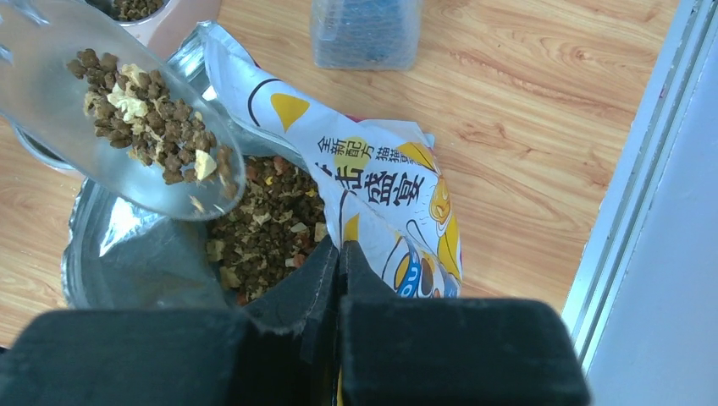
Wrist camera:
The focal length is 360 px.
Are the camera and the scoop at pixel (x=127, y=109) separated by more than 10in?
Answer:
no
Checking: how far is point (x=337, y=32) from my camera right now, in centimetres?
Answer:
33.3
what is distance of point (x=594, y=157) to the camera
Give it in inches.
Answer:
16.5
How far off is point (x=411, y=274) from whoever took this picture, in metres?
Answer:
0.180
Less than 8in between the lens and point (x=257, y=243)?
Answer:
no
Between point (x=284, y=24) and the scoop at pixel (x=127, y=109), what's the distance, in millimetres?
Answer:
294
